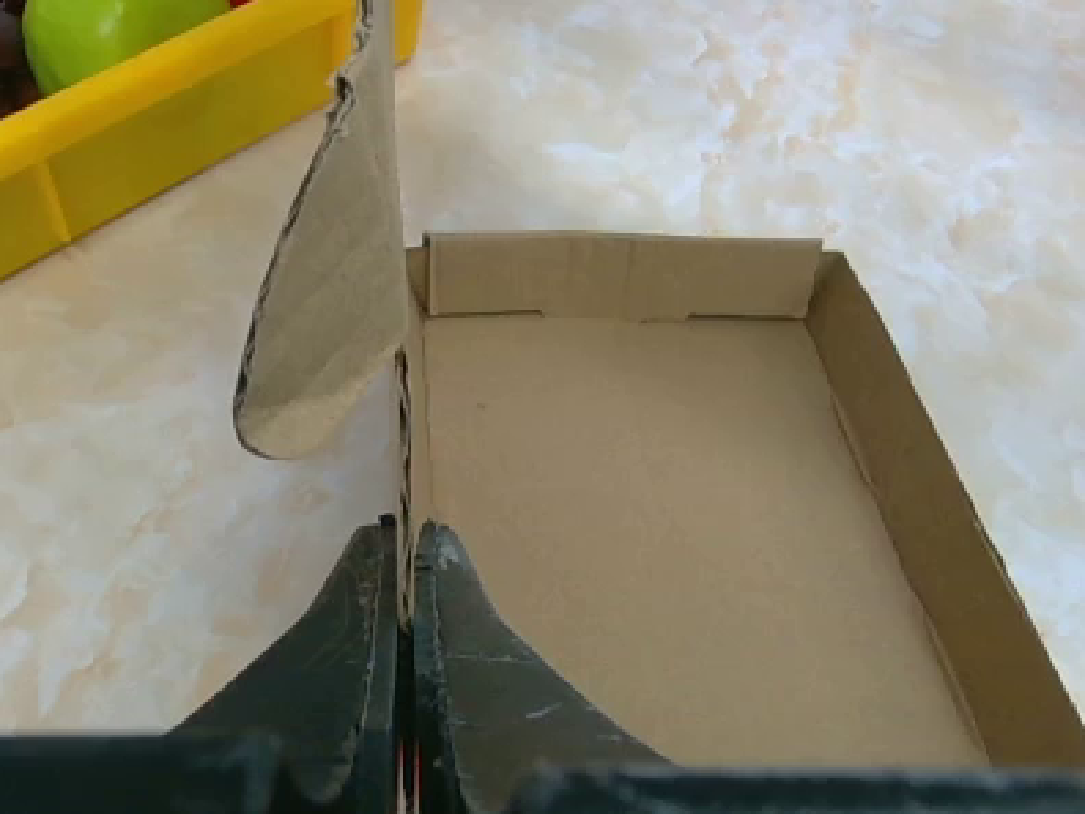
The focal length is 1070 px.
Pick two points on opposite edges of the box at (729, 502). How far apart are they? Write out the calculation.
Actual size ≈ 15.4 cm
Edges: (408, 498), (970, 505)
Apparent size = √((970 − 408)² + (505 − 498)²) = 562 px
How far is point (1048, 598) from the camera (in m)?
0.307
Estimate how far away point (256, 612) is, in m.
0.296
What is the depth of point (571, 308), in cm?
35.5
